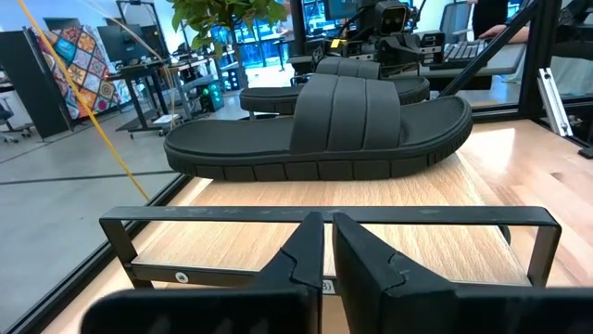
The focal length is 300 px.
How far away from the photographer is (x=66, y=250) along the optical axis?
82.91 inches

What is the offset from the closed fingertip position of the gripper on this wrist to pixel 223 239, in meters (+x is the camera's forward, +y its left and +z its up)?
(0.058, 0.052, -0.020)

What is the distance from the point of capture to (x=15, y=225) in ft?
8.26

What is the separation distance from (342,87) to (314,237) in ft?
0.56

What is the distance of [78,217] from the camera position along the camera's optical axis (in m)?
2.50

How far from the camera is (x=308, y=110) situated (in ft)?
0.71

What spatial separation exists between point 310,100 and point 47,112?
19.480ft

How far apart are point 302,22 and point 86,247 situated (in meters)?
2.10

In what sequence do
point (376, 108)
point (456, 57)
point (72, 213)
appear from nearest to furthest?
point (376, 108) < point (456, 57) < point (72, 213)

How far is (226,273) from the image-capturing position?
14.9 cm

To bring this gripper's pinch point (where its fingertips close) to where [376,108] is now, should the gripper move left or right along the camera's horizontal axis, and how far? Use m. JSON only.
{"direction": "right", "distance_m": 0.045}

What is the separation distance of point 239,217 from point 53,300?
352 mm

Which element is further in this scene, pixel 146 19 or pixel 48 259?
pixel 146 19

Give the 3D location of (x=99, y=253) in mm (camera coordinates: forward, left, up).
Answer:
(410, 275, -115)

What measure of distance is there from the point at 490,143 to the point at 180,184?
0.60 metres

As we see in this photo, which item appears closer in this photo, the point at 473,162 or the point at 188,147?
the point at 188,147

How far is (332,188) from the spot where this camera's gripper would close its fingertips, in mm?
114

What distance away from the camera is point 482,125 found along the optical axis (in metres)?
0.64

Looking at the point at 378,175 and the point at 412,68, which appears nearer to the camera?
the point at 378,175

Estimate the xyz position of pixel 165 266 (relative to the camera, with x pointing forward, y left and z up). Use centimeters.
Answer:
(15.7, 7.1, -5.1)

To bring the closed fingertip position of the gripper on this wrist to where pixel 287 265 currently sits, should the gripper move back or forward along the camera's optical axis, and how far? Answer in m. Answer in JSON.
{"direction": "back", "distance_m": 0.043}

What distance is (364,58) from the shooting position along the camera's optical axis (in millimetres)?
528

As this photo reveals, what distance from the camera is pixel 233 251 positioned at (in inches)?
6.26

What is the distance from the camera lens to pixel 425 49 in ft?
1.78

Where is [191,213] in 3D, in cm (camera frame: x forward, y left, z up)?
(14.9, 5.3, -2.2)

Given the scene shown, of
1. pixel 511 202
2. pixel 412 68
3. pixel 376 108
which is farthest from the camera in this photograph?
pixel 412 68

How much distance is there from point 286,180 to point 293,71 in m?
1.10
